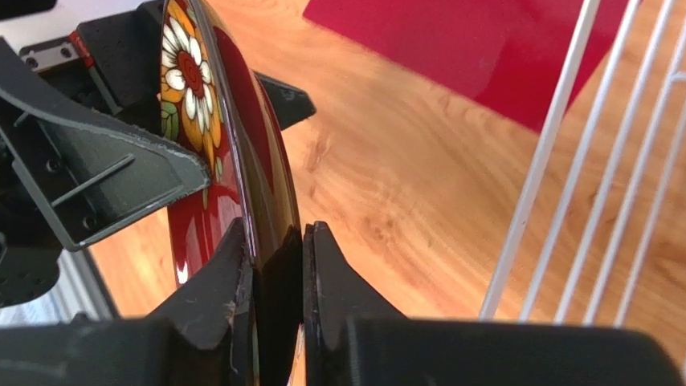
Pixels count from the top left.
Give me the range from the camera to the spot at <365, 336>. 1.4 inches
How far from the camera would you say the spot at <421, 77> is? 14.9 inches
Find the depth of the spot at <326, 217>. 16.0 inches
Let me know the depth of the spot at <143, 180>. 7.9 inches
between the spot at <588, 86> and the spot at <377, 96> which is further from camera the spot at <377, 96>
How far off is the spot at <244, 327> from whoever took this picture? 3.0 inches
